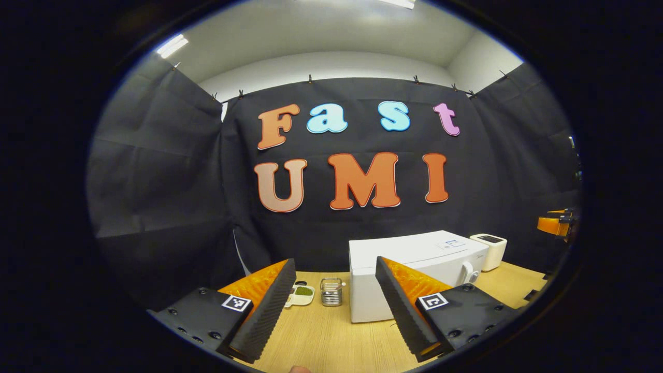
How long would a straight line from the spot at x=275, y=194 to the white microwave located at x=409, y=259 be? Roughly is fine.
Around 74 cm

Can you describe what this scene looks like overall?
A wide round view shows two black and orange gripper fingers reaching toward a wooden table, where a white box-shaped appliance and a few small items sit. Behind the table, large colourful letters hang on a black curtain. Bright lights are visible on the ceiling above.

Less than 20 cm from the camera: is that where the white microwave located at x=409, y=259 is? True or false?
False

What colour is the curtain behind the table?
The curtain is black.

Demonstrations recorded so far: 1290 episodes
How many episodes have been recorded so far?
So far, 1290 episodes have been recorded.

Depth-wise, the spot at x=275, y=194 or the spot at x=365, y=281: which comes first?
The spot at x=365, y=281

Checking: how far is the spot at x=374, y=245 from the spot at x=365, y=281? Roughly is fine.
Around 23 cm

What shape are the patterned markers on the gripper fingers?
The markers are square.

